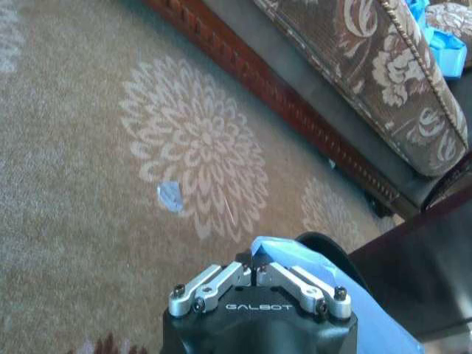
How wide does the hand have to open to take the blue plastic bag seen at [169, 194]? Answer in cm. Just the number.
4.7
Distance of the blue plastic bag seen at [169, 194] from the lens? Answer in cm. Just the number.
50.4
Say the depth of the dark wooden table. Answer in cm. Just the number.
59.2
